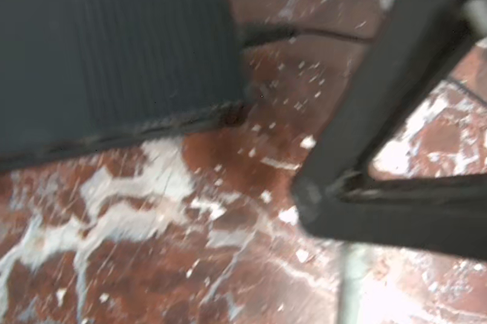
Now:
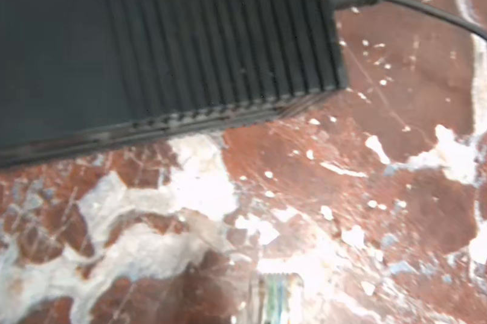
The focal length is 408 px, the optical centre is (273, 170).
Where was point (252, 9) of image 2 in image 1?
[179, 53]
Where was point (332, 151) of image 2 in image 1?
[270, 150]
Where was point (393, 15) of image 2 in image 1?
[325, 42]
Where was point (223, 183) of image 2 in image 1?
[182, 175]
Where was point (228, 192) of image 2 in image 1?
[185, 181]
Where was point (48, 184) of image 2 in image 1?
[61, 176]
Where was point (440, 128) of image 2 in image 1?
hidden
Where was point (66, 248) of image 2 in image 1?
[72, 218]
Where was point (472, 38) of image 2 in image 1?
hidden
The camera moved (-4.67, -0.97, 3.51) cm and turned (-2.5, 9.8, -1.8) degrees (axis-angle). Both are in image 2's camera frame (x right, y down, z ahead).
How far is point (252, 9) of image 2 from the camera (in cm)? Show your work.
Match in image 1: (179, 53)
Lens distortion: small, but non-square pixels can throw off triangulation
Depth ~ 8.9 cm
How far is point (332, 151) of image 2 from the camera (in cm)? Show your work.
Match in image 1: (270, 150)
Lens distortion: small
Corrected for the turn = (270, 150) rotated by (2.5, -9.8, 1.8) degrees = (200, 130)
Parallax in x = 200 - 332 = -132 px
Pixels from centre = 200 - 273 = -73 px
Depth = (focal length * move right - pixels from centre * move ahead) / parallax = (408 * (-4.67) - (-73) * 3.51) / (-132) = (-1905.36 - (-256.23)) / (-132) = -1649.13 / (-132) = 12.5 cm
